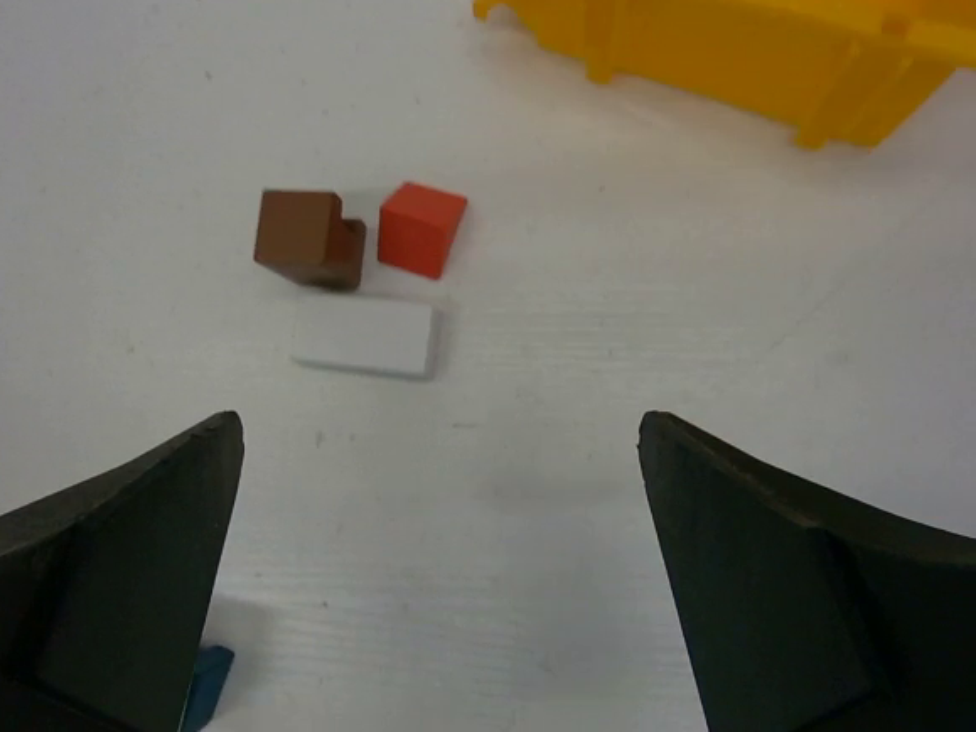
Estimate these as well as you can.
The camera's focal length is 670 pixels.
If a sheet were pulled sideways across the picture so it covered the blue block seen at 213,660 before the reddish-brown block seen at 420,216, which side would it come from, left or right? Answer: Left
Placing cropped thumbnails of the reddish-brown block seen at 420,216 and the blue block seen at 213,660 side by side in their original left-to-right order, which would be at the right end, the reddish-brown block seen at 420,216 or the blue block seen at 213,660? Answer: The reddish-brown block
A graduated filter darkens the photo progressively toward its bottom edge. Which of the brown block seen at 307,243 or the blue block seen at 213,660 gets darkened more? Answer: The blue block
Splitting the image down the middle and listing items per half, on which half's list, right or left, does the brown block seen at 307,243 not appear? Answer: Right
